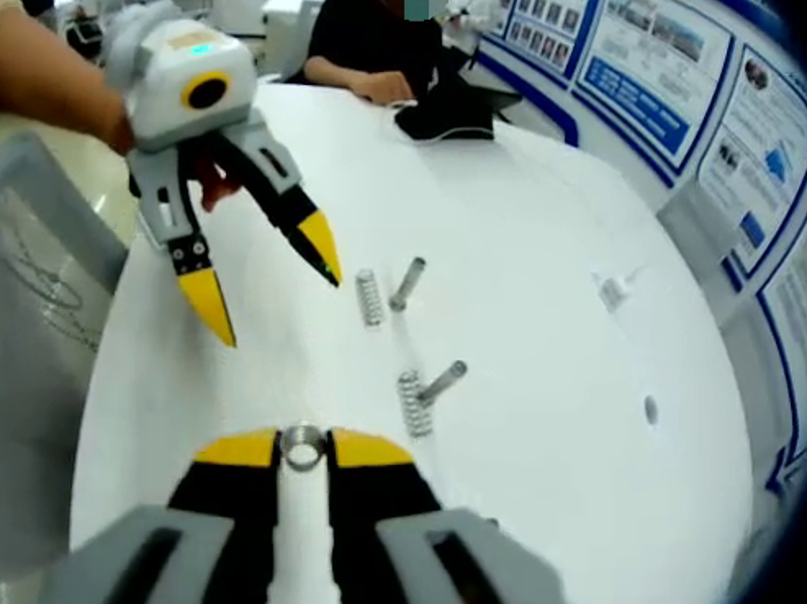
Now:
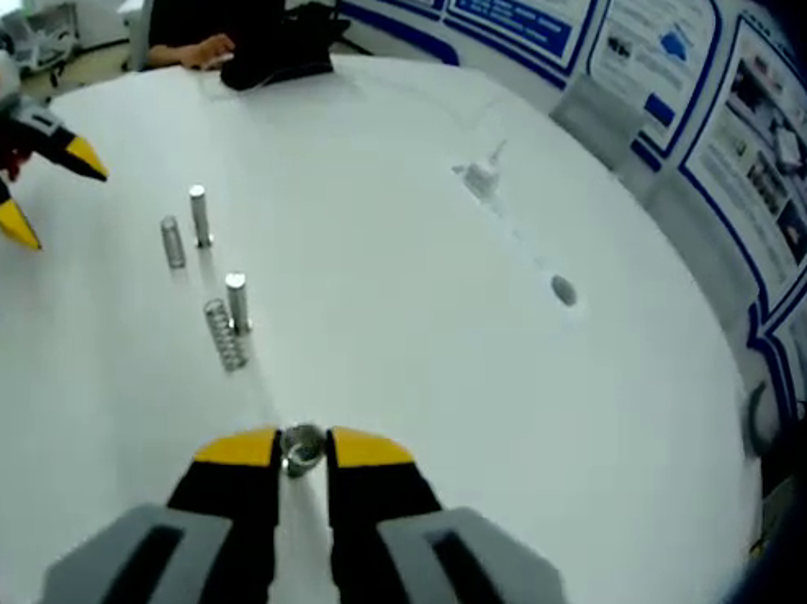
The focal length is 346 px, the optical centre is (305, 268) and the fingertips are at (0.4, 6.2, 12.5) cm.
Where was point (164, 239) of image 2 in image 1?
[358, 291]
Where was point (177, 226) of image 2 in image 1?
[374, 279]
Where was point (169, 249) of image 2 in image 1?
[361, 301]
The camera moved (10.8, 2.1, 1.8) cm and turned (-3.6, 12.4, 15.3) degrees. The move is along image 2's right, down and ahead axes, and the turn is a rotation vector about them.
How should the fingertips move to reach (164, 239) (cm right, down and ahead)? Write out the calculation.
Same point in image 1: (358, 291)
Lens distortion: too large to triangulate
Estimated depth: about 28.3 cm
Right of the camera: about -12.3 cm
Down from the camera: about -2.5 cm
From the fingertips = (right, down, depth) - fingertips = (-12.3, -2.5, 28.3) - (0.4, 6.2, 12.5) = (-12.7, -8.7, 15.8) cm
Between the fingers? no
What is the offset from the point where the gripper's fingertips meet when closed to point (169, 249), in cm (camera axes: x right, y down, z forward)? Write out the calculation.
Same point in image 1: (361, 301)
Lens distortion: too large to triangulate
Estimated depth: about 27.5 cm
Right of the camera: about -11.4 cm
Down from the camera: about -1.6 cm
From the fingertips = (right, down, depth) - fingertips = (-11.4, -1.6, 27.5) - (0.4, 6.2, 12.5) = (-11.8, -7.8, 15.0) cm
Between the fingers? no
